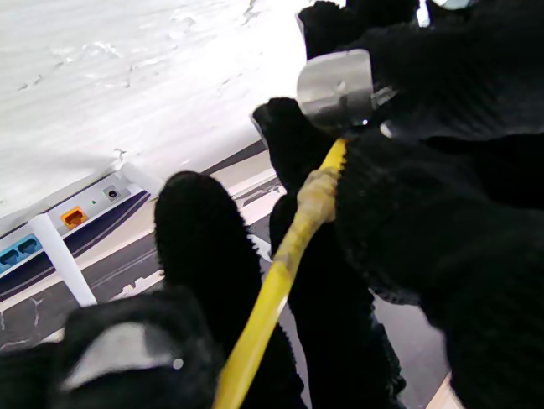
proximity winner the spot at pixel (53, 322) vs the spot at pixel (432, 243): The spot at pixel (432, 243).
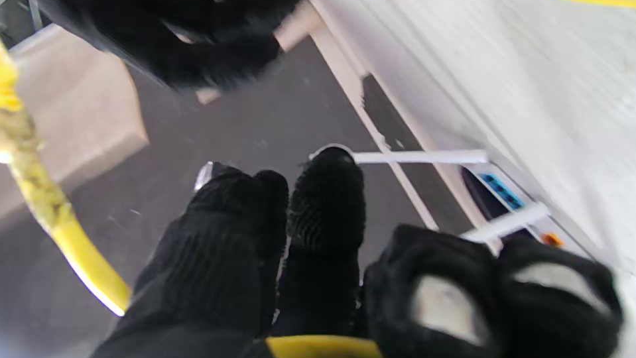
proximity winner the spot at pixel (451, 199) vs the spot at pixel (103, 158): The spot at pixel (451, 199).
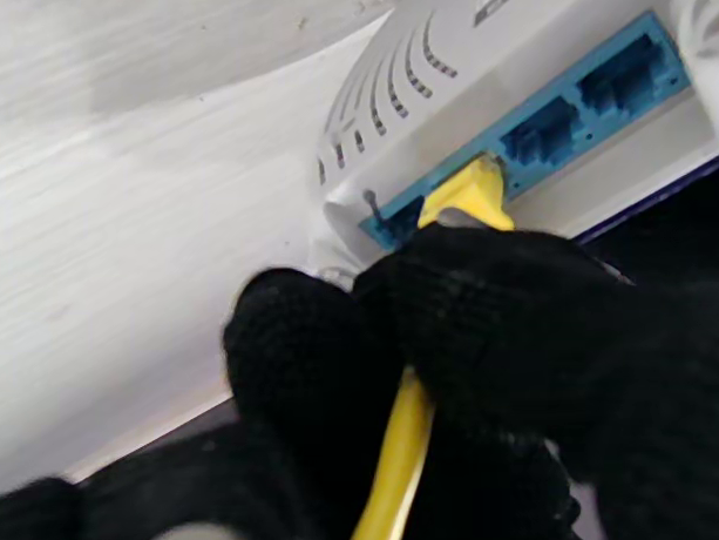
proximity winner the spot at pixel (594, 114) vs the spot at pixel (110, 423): The spot at pixel (594, 114).
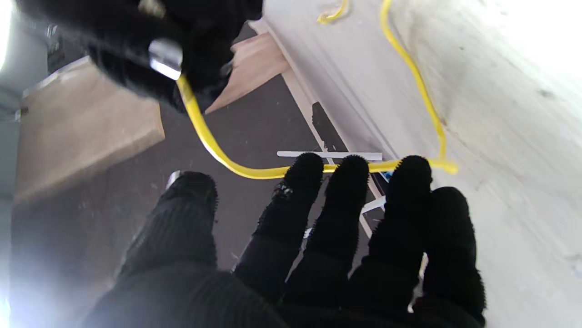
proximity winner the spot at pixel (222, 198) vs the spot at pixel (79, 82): The spot at pixel (222, 198).
